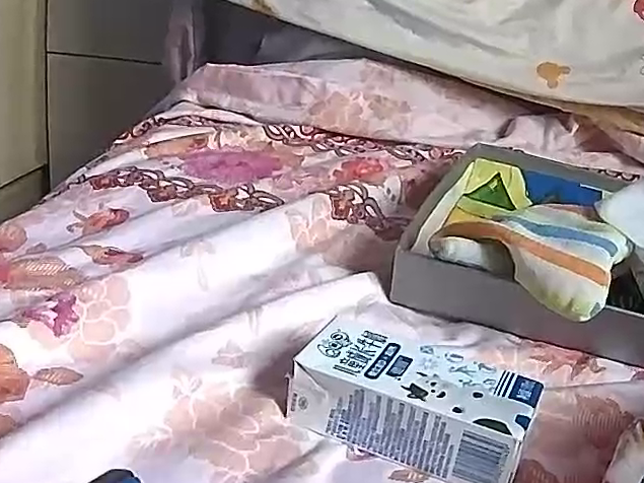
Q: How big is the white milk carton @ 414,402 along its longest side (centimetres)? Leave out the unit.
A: 11.3
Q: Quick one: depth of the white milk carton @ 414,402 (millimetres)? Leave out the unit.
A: 338
